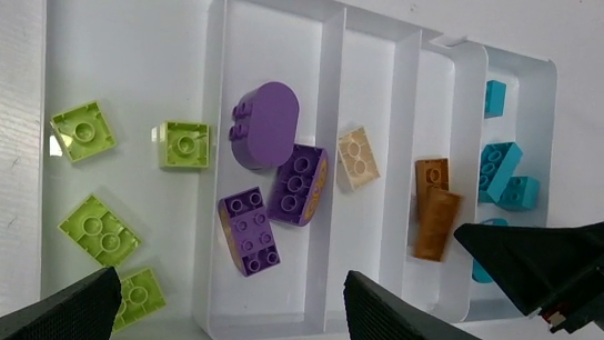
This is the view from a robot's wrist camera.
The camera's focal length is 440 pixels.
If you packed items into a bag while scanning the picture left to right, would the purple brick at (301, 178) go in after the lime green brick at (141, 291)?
yes
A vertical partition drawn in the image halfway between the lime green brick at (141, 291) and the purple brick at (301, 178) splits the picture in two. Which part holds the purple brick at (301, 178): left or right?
right
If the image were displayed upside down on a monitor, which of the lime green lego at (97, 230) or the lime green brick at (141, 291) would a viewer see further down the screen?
the lime green lego
